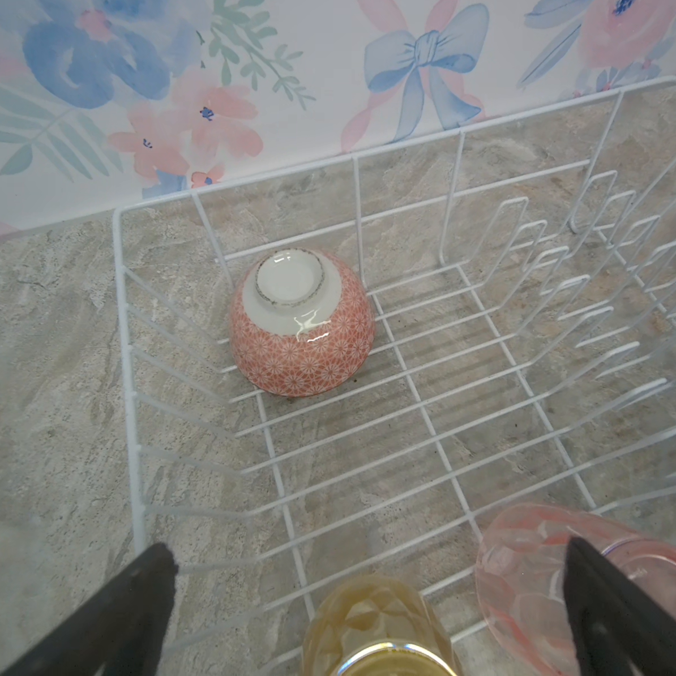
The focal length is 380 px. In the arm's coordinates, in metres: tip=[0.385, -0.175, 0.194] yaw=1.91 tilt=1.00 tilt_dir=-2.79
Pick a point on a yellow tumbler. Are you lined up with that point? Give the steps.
Yellow tumbler: pixel (373, 625)
Spot straight below the gripper: (361, 580)
Offset right in the image ≈ 0.006 m
Offset up in the image ≈ -0.017 m
Image right, in the arm's axes = (cos(yaw), sin(yaw)) = (cos(1.91), sin(1.91)) = (-0.333, 0.943)
Image up, in the arm's axes = (-sin(yaw), cos(yaw)) = (-0.943, -0.333)
Move = offset right × image right + offset up × image up = 0.006 × (-0.333, 0.943) + (-0.017) × (-0.943, -0.333) = (0.014, 0.011) m
Target = tip + move = (0.385, -0.175) + (0.014, 0.011) = (0.399, -0.164) m
Length of the move = √(0.014² + 0.011²) = 0.018 m
Lined up (within 0.02 m)? 0.018 < 0.02, so yes
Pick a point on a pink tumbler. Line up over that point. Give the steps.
Pink tumbler: pixel (520, 573)
Spot straight below the gripper: (361, 580)
Offset right in the image ≈ 0.078 m
Offset up in the image ≈ 0.001 m
Image right, in the arm's axes = (cos(yaw), sin(yaw)) = (cos(1.91), sin(1.91)) = (-0.333, 0.943)
Image up, in the arm's axes = (-sin(yaw), cos(yaw)) = (-0.943, -0.333)
Move = offset right × image right + offset up × image up = 0.078 × (-0.333, 0.943) + 0.001 × (-0.943, -0.333) = (-0.027, 0.073) m
Target = tip + move = (0.385, -0.175) + (-0.027, 0.073) = (0.358, -0.102) m
Length of the move = √((-0.027)² + 0.073²) = 0.078 m
Lined up to begin with (within 0.02 m)? 0.078 ≥ 0.02, so no
